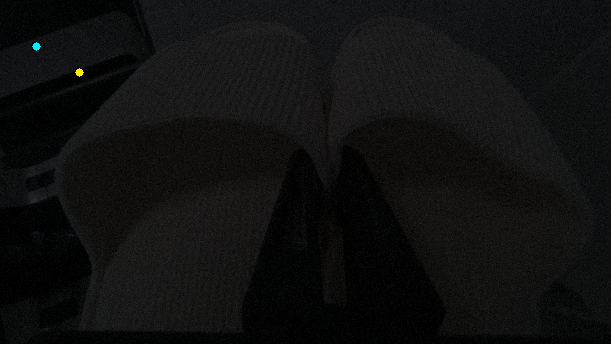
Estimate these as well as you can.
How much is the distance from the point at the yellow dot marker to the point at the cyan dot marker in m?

0.061 metres

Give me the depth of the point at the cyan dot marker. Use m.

0.314 metres

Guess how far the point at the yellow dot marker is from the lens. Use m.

0.302 metres

